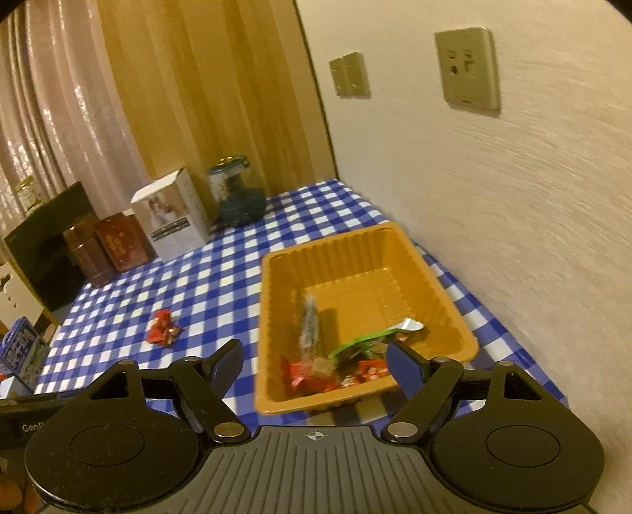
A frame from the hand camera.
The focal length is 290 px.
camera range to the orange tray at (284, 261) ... 0.45 meters.
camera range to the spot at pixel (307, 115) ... 0.72 meters.
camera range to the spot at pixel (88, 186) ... 1.31 meters.
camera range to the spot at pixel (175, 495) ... 0.04 meters.
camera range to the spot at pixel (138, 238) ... 0.67 meters.
